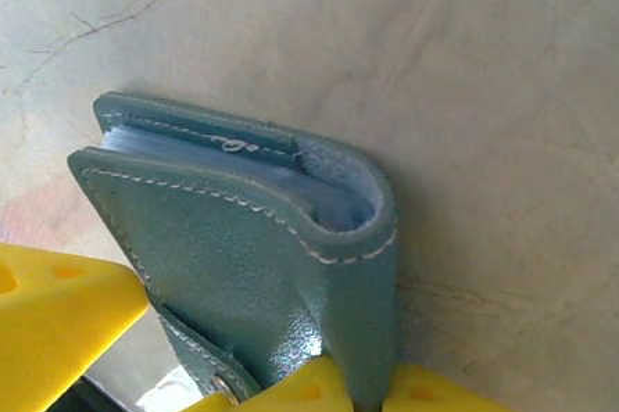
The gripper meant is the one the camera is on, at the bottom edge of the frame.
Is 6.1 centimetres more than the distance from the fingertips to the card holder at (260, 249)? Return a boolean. true
